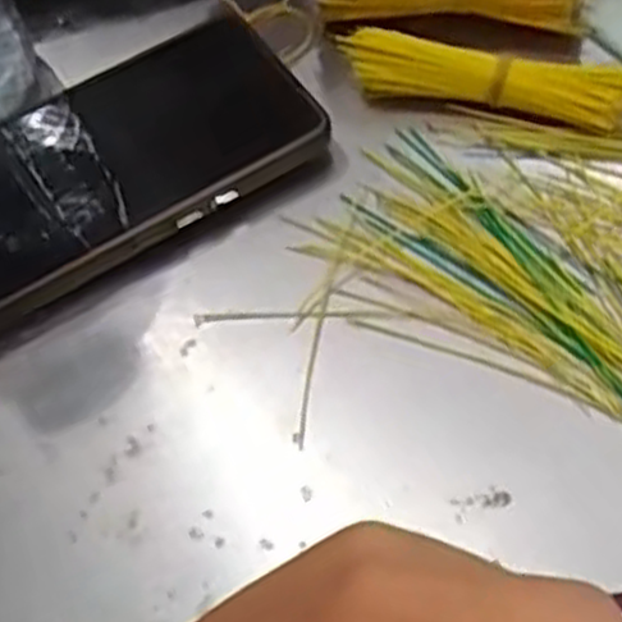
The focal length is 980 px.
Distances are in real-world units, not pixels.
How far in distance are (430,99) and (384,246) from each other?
0.066 m

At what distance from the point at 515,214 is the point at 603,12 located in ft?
0.340

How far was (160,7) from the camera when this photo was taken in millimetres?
428

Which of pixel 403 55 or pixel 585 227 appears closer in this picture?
pixel 585 227

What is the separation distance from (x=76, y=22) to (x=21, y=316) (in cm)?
16.4

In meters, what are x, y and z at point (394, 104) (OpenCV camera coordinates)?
(0.030, -0.075, 0.353)

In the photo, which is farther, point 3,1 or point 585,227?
point 3,1

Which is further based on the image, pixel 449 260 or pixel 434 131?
pixel 434 131

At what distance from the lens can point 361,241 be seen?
0.317 meters

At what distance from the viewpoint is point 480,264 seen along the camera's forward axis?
1.001 ft

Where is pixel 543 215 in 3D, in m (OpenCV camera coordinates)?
(0.076, -0.031, 0.314)

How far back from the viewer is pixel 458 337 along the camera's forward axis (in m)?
0.292

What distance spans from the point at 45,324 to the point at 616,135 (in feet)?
0.660

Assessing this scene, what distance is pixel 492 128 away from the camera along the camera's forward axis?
0.334 meters

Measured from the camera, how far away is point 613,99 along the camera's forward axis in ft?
1.056

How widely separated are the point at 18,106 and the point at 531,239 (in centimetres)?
19.8

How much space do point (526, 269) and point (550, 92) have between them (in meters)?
0.070

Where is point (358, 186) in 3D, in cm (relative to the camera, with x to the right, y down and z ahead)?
(1.6, -4.2, 33.1)

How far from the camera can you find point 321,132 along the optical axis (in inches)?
12.93

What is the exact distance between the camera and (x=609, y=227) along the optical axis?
1.008 ft

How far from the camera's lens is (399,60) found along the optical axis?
1.120 ft

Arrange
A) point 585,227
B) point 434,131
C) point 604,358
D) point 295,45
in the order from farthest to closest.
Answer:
point 295,45 → point 434,131 → point 585,227 → point 604,358

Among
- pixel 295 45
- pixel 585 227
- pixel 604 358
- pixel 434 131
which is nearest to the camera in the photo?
pixel 604 358
